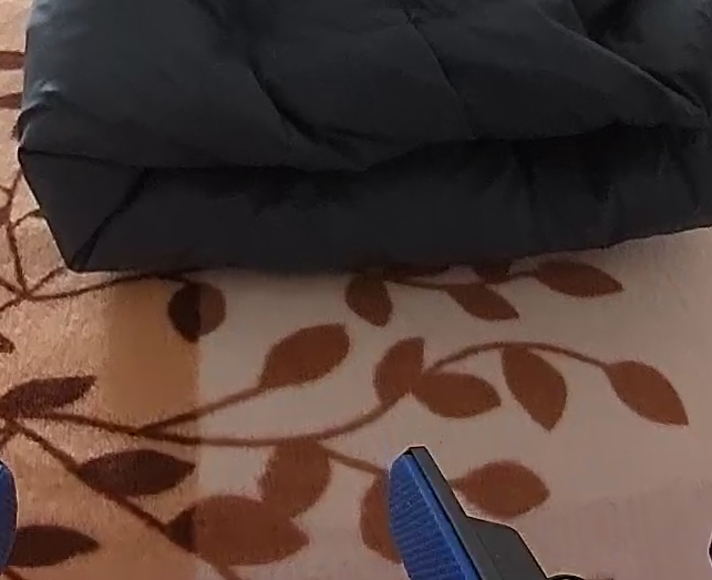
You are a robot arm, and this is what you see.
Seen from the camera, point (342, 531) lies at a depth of 7.6 inches.
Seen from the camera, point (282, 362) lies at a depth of 8.6 inches.
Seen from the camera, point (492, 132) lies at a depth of 8.3 inches.
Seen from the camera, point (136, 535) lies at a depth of 7.1 inches.
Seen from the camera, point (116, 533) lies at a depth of 7.0 inches.
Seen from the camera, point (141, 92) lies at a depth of 7.1 inches.
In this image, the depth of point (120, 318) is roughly 8.4 inches.
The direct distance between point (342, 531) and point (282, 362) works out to 2.3 inches.
